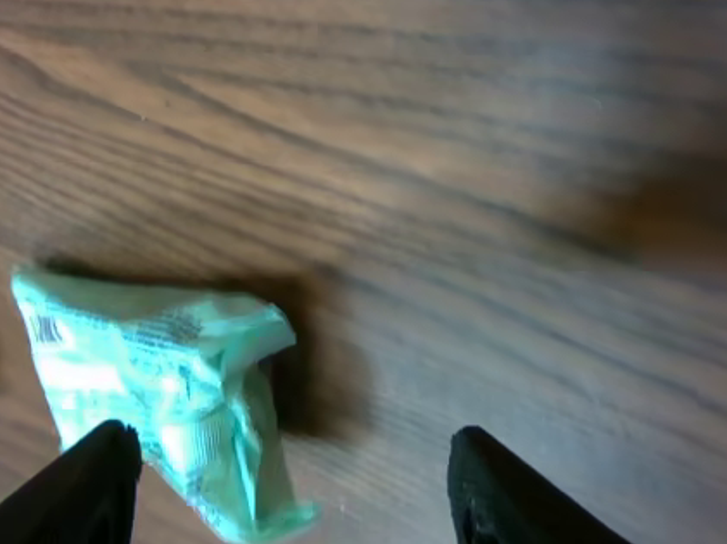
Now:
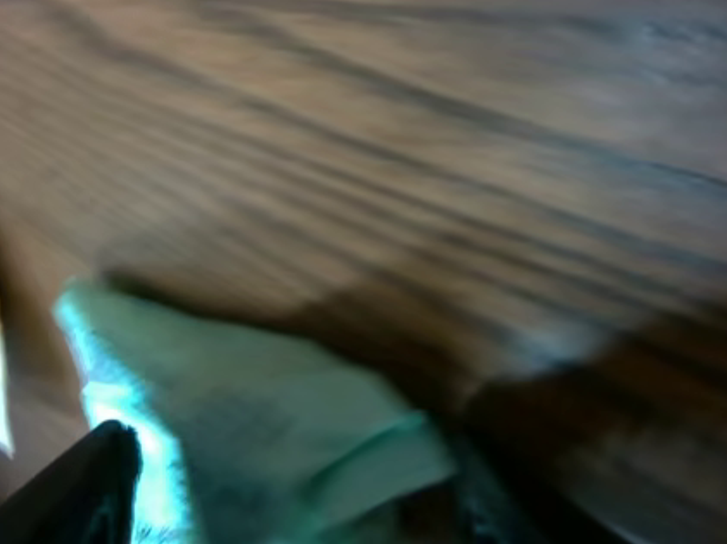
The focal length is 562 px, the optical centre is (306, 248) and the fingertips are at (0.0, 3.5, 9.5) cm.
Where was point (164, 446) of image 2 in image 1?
[108, 369]
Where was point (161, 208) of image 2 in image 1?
[95, 206]
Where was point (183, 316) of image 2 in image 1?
[115, 287]
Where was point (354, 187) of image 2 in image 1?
[238, 185]
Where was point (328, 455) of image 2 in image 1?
[223, 343]
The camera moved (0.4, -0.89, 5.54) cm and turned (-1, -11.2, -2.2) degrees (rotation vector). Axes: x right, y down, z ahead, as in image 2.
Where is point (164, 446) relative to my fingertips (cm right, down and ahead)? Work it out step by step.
Match in image 1: (108, 369)
Lens distortion: small
Corrected for the turn = (108, 369) rotated by (1, 11.2, 2.2) degrees = (221, 348)
Parallax in y = 348 − 446 = -98 px
Pixels from centre = 348 − 248 = 100 px
Depth = (focal length × move down − pixels from centre × move ahead) ÷ parallax = (562 × (-0.89) − 100 × 5.54) ÷ (-98) = (-500.18 − 554) ÷ (-98) = -1054.18 ÷ (-98) = 10.8 cm
Right of the camera = (x − centre x) × depth ÷ focal length = (164 − 306) × 10.8 ÷ 562 = -2.7 cm
Down from the camera = (y − centre y) × depth ÷ focal length = (446 − 248) × 10.8 ÷ 562 = 3.8 cm
From the fingertips = (right, down, depth) − fingertips = (-2.7, 3.8, 10.8) − (0.0, 3.5, 9.5) = (-2.7, 0.3, 1.3) cm
Between the fingers? maybe
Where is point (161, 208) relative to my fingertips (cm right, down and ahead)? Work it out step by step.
Match in image 1: (95, 206)
Lens distortion: small
Corrected for the turn = (95, 206) rotated by (1, 11.2, 2.2) degrees = (215, 193)
Parallax in x = 215 − 161 = 54 px
Pixels from centre = 215 − 306 = -91 px
Depth = (focal length × move right − pixels from centre × move ahead) ÷ parallax = (562 × 0.4 − (-91) × 5.54) ÷ 54 = (224.8 − (-504.14)) ÷ 54 = 728.94 ÷ 54 = 13.5 cm
Right of the camera = (x − centre x) × depth ÷ focal length = (161 − 306) × 13.5 ÷ 562 = -3.5 cm
Down from the camera = (y − centre y) × depth ÷ focal length = (208 − 248) × 13.5 ÷ 562 = -1.0 cm
From the fingertips = (right, down, depth) − fingertips = (-3.5, -1.0, 13.5) − (0.0, 3.5, 9.5) = (-3.5, -4.5, 4.0) cm
Between the fingers? no
